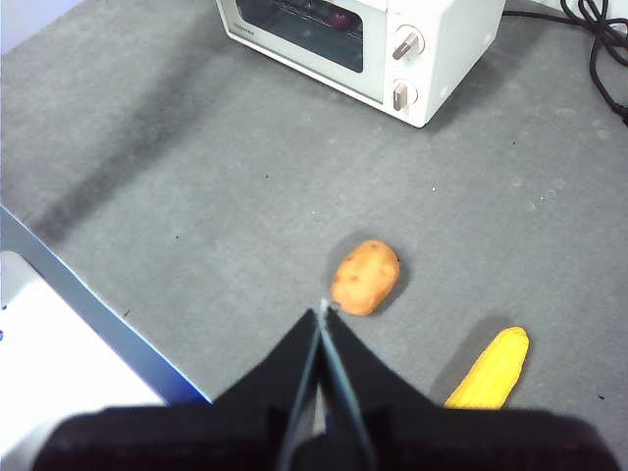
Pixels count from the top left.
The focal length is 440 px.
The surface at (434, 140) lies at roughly 61.4 centimetres from the camera.
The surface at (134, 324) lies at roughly 52.2 centimetres from the camera.
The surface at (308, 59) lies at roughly 63.3 centimetres from the camera.
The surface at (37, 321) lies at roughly 53.0 centimetres from the camera.
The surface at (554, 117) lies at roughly 61.7 centimetres from the camera.
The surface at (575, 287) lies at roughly 50.3 centimetres from the camera.
